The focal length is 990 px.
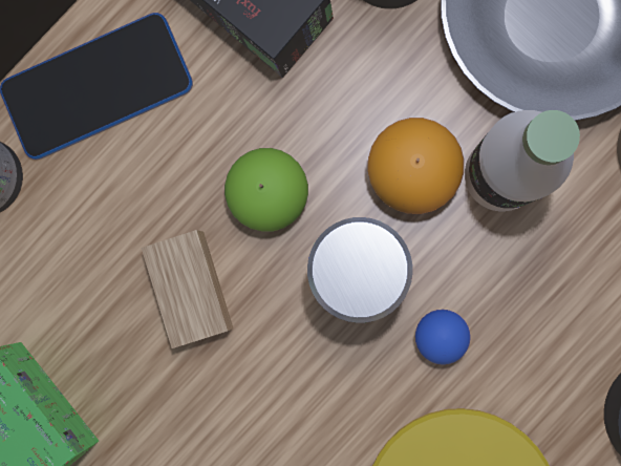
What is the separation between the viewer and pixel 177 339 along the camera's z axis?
2.540 feet

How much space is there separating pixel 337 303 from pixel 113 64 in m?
0.287

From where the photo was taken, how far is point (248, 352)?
803mm

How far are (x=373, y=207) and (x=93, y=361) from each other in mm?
261

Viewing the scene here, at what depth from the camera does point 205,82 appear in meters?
0.813

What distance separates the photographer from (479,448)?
774 millimetres

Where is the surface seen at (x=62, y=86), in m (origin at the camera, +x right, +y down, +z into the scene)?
(-0.204, -0.120, 0.812)

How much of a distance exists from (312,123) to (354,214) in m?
0.082

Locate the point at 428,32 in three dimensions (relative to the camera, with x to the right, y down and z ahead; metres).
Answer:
(0.096, -0.164, 0.802)

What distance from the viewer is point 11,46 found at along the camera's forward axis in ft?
4.723

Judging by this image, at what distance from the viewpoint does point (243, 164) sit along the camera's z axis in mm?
755

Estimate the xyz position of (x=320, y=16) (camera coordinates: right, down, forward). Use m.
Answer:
(0.008, -0.168, 0.762)

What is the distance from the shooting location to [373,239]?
690mm

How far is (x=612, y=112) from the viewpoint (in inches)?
31.12

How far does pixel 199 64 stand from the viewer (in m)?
0.814

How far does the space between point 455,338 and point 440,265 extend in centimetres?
7.0
